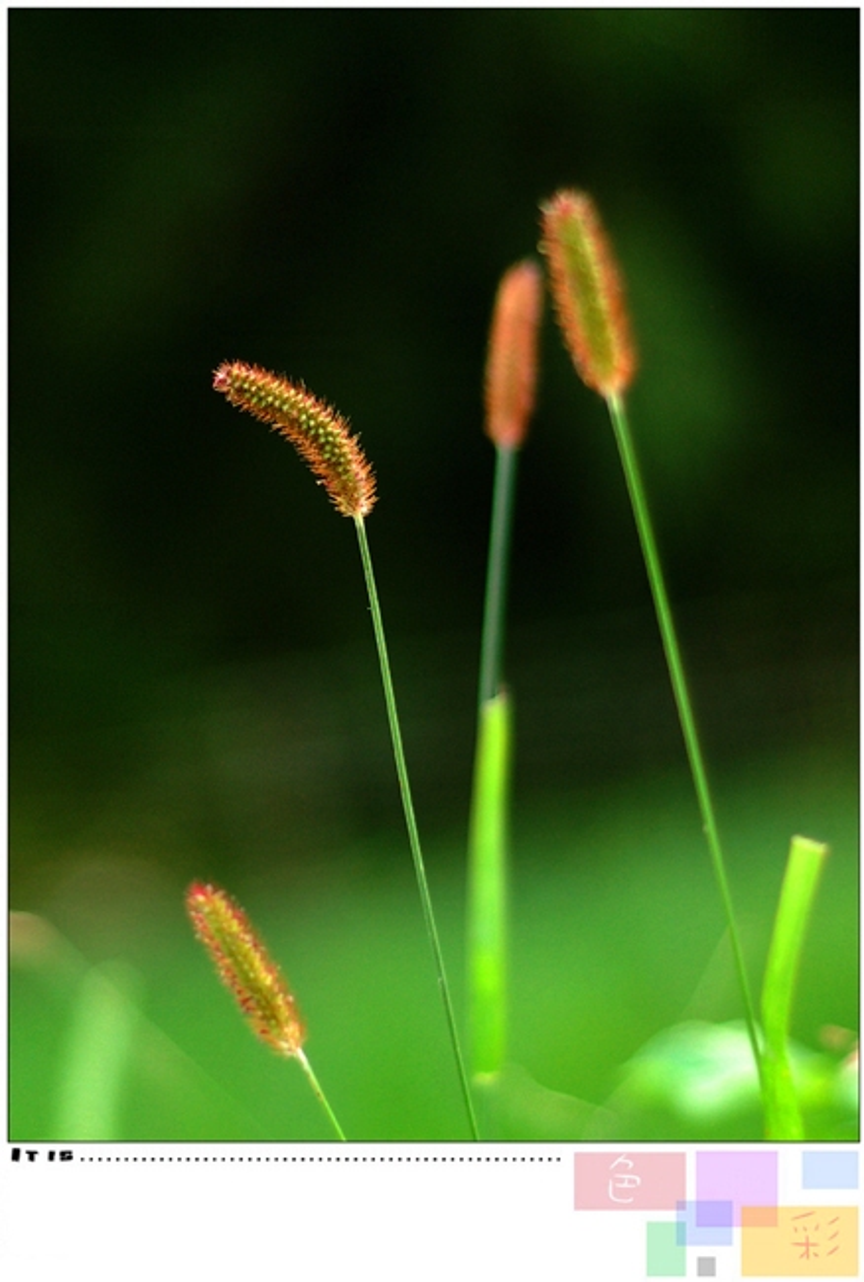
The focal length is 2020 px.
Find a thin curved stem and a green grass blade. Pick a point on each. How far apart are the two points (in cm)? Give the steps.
Thin curved stem: pixel (683, 703), depth ≈ 40.6 cm
Green grass blade: pixel (488, 890), depth ≈ 47.6 cm
Gap across the image ≈ 5.9 cm
Depth gap = 47.6 - 40.6 = 7.0 cm
Total distance = sqrt(gap across the image^2 + depth gap^2) = sqrt(5.9^2 + 7.0^2) = 9.2 cm
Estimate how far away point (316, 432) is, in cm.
42.5
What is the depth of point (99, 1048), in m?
0.526
